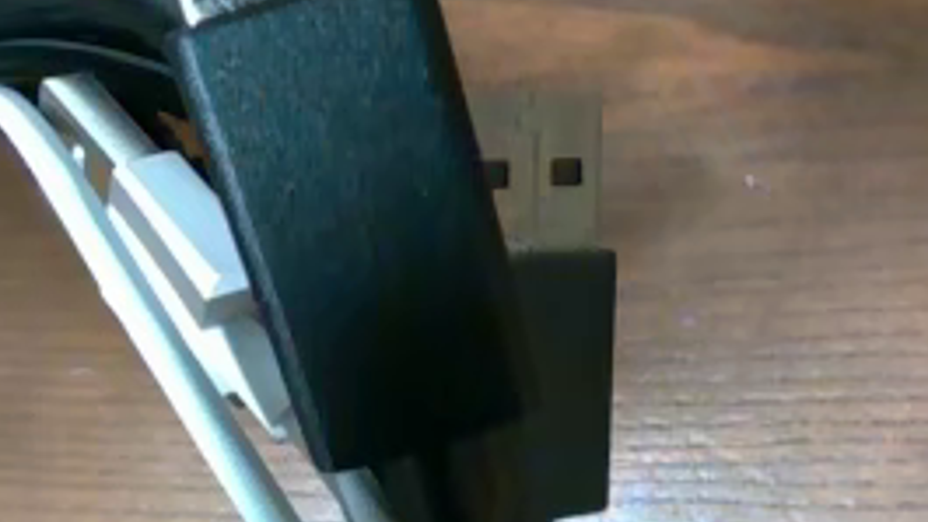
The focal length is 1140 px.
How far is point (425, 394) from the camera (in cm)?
9.1
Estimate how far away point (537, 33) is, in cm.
21.0
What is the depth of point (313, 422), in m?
0.092
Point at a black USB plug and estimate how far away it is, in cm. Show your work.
Position in the image: (313, 64)
Opposite edges: (206, 141), (452, 59)
Apparent size = √((452 − 206)² + (141 − 59)²) = 259 px
True size ≈ 2.0 cm
Depth = focal length × true size ÷ apparent size = 1140 × 2.0 ÷ 259 = 8.8 cm
